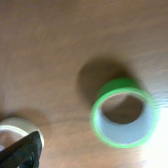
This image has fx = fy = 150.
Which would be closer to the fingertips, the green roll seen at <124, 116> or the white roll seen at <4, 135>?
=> the green roll
